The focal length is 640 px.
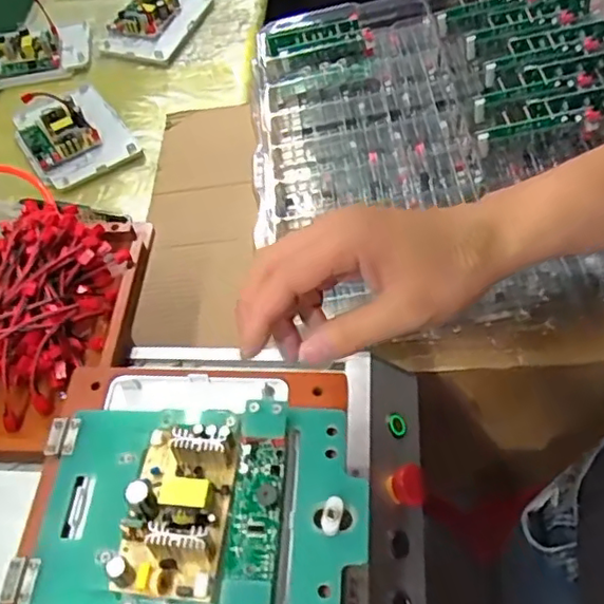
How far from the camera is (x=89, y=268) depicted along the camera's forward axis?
56.4 centimetres

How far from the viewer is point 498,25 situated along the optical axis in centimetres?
61.7

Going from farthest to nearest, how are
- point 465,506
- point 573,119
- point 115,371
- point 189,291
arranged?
point 465,506 → point 189,291 → point 573,119 → point 115,371

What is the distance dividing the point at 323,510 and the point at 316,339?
11.4cm

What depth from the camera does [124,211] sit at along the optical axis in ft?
2.76

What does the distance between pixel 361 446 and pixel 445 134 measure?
1.017ft

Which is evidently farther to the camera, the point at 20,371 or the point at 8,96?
the point at 8,96

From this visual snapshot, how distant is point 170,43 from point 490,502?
0.86 metres

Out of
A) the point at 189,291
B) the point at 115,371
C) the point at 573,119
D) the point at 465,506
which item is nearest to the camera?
the point at 115,371

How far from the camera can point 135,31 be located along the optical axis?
40.34 inches

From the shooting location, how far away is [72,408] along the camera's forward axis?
46.2cm

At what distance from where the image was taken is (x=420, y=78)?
25.90 inches

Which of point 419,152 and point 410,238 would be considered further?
point 419,152

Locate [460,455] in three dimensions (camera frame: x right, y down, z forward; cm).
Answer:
(22.2, 21.5, 91.0)

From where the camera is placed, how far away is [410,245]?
13.07 inches

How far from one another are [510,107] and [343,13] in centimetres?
21.9

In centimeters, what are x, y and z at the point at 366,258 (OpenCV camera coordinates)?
(3.3, -2.3, 33.1)

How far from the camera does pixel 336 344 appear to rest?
0.34 m

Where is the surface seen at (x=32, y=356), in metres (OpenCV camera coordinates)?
(-0.216, 0.043, 0.516)

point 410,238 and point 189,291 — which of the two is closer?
point 410,238

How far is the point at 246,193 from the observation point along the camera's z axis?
2.511 feet

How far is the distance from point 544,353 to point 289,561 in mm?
320

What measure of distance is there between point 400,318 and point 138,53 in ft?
2.81
